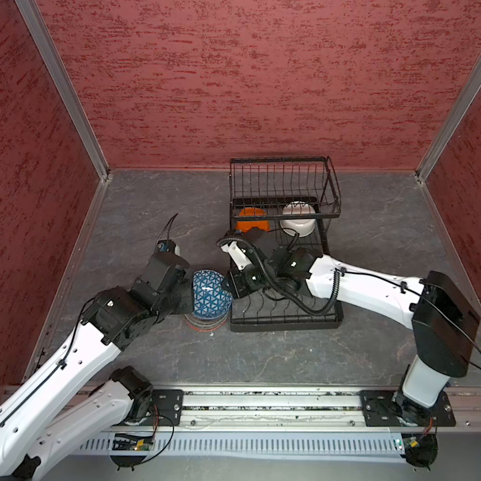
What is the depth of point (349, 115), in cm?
108.2
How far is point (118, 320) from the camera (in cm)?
48.5
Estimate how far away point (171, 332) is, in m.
0.865
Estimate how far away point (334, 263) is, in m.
0.579
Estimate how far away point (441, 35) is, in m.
0.893
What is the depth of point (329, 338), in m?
0.857
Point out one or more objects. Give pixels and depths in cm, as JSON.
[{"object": "perforated cable duct", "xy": [387, 442], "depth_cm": 71.7}, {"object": "aluminium mounting rail", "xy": [205, 408], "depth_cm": 76.3}]
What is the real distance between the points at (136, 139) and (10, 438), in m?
0.931
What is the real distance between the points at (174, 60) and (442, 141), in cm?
92.2
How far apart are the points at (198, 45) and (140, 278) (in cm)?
65.6
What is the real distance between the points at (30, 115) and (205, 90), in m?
0.473
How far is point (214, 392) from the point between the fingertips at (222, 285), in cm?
24.6
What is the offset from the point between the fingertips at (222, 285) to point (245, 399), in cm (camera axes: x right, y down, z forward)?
5.6, 25.2, -4.1
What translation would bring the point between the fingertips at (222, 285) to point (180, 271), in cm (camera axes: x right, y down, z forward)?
-5.1, -8.5, -24.4
